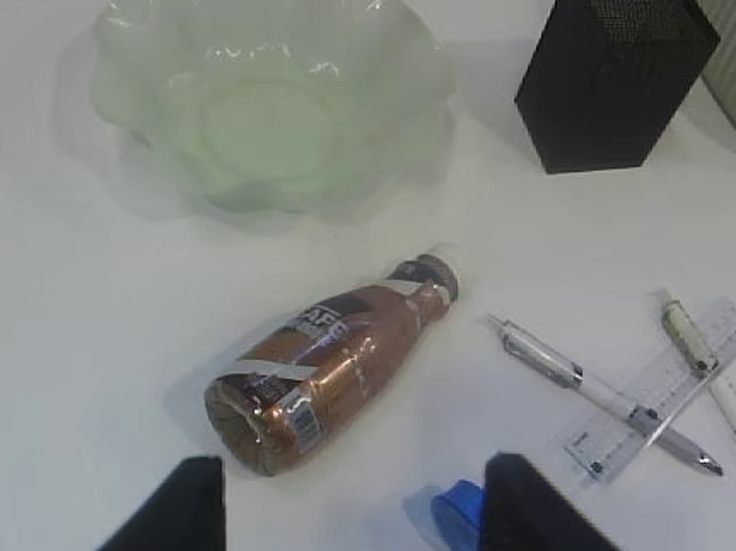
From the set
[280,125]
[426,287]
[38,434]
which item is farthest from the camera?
[280,125]

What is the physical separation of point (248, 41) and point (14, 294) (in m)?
0.234

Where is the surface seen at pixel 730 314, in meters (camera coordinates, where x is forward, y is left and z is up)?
(0.517, -0.218, -0.024)

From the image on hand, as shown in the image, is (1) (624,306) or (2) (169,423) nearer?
(2) (169,423)

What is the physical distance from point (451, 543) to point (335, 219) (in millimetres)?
207

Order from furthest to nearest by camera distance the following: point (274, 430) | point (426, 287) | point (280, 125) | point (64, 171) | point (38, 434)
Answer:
point (280, 125) → point (64, 171) → point (426, 287) → point (38, 434) → point (274, 430)

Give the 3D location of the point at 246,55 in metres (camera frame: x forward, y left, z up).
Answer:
(0.570, 0.082, 0.149)

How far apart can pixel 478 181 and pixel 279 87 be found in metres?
0.149

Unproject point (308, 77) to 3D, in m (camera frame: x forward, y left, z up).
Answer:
(0.577, 0.041, 0.135)

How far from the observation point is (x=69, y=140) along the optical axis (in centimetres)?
51.6

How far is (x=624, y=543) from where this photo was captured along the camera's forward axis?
0.428 metres

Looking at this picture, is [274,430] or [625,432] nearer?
[274,430]

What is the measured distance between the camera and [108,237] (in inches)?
18.89

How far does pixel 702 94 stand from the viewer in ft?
2.123

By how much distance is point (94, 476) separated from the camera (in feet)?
1.311

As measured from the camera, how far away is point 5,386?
0.418 meters

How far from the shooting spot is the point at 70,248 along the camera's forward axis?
0.472m

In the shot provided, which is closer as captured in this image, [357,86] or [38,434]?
[38,434]

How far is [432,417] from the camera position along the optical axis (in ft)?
1.477

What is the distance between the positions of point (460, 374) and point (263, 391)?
135 mm

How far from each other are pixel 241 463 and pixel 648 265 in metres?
0.287

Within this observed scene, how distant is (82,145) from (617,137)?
34.0cm

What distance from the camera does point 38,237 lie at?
1.548 ft
